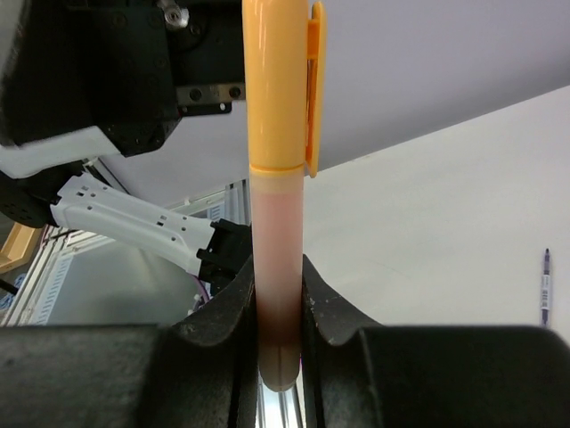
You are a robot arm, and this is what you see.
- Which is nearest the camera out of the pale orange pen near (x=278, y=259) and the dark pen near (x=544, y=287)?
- The pale orange pen
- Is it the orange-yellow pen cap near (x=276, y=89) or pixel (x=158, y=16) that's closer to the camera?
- The orange-yellow pen cap near (x=276, y=89)
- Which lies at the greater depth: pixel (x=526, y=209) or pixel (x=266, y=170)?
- Pixel (x=526, y=209)
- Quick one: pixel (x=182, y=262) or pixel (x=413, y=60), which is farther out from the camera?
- Pixel (x=413, y=60)
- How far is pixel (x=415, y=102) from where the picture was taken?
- 69.6 centimetres
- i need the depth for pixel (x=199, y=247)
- 43.2 centimetres
